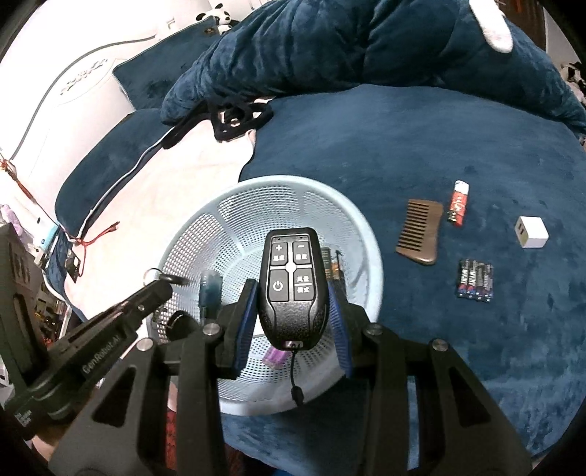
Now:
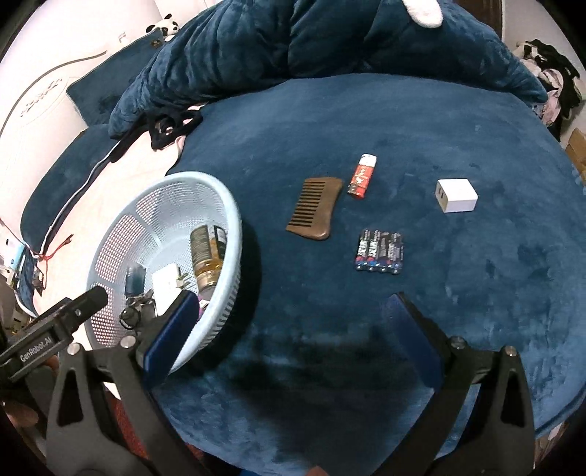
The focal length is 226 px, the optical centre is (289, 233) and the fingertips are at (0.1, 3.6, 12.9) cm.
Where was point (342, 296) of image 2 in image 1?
[446, 320]
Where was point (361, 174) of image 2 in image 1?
[458, 201]
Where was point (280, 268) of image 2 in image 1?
[392, 290]
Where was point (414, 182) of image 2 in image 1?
[499, 215]
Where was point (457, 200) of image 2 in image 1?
[534, 237]
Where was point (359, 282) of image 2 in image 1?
[459, 307]
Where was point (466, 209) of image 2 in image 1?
[538, 246]
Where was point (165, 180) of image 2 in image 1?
[263, 181]
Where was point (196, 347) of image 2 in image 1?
[337, 374]
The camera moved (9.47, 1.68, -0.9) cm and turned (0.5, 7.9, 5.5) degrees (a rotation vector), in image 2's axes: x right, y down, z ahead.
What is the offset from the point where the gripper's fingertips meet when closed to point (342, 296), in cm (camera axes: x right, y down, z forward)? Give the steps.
In image 1: (446, 320)
Lens distortion: too large to triangulate
Estimated depth ≈ 21.0 cm
Right of the camera ≈ 5.1 cm
Down from the camera ≈ 6.1 cm
Offset = (right, down, depth) - fingertips = (5.1, 6.1, 21.0) - (0.1, 3.6, 12.9) = (5.0, 2.5, 8.1) cm
Between the fingers? no
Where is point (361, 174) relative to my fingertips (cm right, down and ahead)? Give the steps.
In image 1: (458, 201)
Lens distortion: too large to triangulate
Estimated depth ≈ 28.1 cm
Right of the camera ≈ 9.5 cm
Down from the camera ≈ -7.9 cm
Offset = (right, down, depth) - fingertips = (9.5, -7.9, 28.1) - (0.1, 3.6, 12.9) = (9.4, -11.5, 15.2) cm
Between the fingers? no
